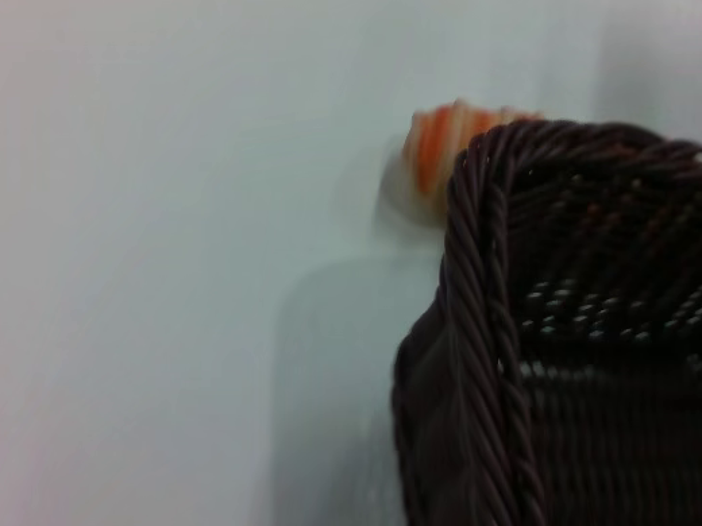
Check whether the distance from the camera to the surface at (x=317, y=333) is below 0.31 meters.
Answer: no
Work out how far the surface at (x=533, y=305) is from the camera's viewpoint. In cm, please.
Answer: Depth: 42.7 centimeters.
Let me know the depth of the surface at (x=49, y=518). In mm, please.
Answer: Close to 359 millimeters.
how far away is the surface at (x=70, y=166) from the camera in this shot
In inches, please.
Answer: That's 17.5 inches.
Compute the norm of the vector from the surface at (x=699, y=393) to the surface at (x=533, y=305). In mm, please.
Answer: Roughly 99 millimeters in a straight line.
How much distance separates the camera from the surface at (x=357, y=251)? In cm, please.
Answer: About 44.6 centimeters.
